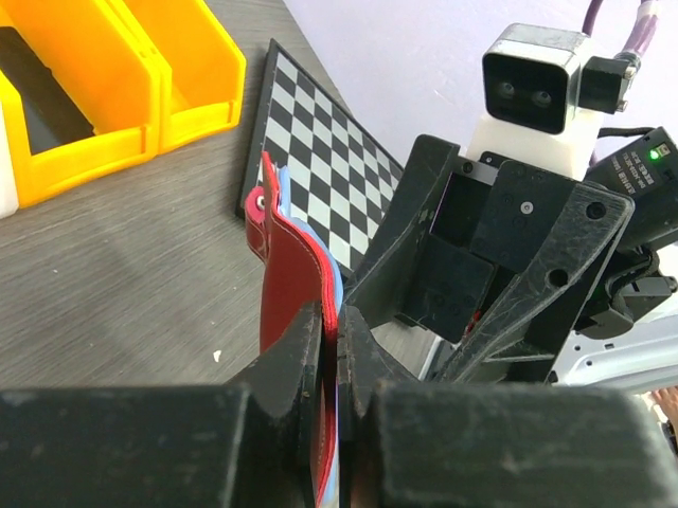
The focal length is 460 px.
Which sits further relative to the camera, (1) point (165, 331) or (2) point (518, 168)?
(1) point (165, 331)

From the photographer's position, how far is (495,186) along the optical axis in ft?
0.739

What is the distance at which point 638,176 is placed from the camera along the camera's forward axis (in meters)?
0.254

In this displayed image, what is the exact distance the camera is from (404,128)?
0.780 m

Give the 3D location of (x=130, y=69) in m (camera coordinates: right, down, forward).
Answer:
(-0.150, -0.133, 0.325)

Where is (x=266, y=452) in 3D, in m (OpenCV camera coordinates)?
(-0.008, 0.022, 0.050)

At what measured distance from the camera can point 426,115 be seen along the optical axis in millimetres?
760

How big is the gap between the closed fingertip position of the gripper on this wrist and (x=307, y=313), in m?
0.023

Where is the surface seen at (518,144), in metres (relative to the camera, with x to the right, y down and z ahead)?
(0.091, -0.055, 0.231)

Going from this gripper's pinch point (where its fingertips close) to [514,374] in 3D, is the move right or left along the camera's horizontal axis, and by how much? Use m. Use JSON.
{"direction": "right", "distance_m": 0.085}

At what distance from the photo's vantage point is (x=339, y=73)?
78.5 cm

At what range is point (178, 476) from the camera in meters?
0.031

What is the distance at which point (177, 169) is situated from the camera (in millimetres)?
412

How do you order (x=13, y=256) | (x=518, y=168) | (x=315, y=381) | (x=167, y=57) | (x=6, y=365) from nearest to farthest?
(x=315, y=381)
(x=518, y=168)
(x=6, y=365)
(x=13, y=256)
(x=167, y=57)

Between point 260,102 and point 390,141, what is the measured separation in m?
0.327

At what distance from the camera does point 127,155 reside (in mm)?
332

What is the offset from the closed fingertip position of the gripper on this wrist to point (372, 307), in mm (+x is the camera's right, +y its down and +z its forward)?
(21, 8, 79)

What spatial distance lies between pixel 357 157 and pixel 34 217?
1.485 ft

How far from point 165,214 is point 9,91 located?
159mm

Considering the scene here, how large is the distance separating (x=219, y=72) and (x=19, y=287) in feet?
0.861

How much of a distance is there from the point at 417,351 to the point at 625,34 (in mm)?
519

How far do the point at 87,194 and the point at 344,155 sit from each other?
1.224 feet

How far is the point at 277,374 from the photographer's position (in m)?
0.085

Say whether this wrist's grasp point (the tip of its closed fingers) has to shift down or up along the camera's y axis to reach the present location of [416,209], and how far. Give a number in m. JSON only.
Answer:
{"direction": "up", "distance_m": 0.041}

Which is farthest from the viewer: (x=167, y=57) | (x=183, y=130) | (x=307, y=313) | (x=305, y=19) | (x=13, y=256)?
(x=305, y=19)

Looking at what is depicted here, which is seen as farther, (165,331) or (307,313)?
(165,331)

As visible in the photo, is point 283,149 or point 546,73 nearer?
point 546,73
